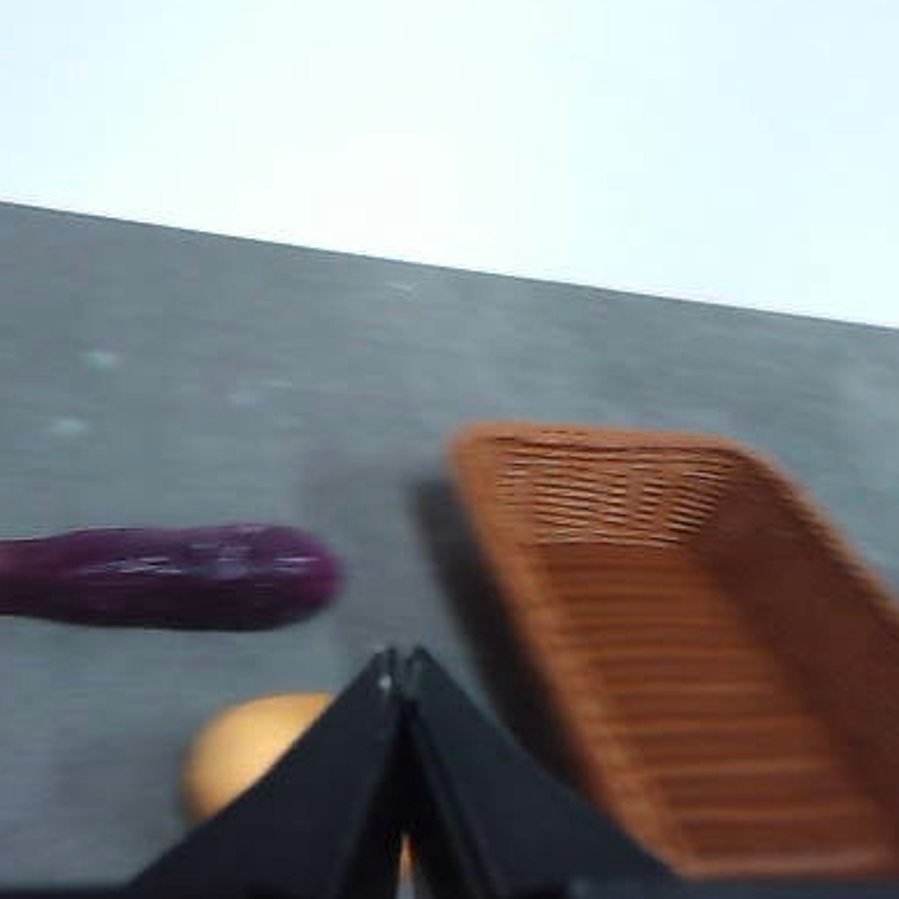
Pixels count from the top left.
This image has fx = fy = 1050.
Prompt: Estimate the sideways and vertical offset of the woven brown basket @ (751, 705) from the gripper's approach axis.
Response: right 16.3cm, down 20.3cm

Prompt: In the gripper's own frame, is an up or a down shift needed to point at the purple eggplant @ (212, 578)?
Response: down

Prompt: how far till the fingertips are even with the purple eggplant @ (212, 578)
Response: roughly 27.0cm

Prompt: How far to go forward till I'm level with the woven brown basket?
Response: roughly 30.7cm

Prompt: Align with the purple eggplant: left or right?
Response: left

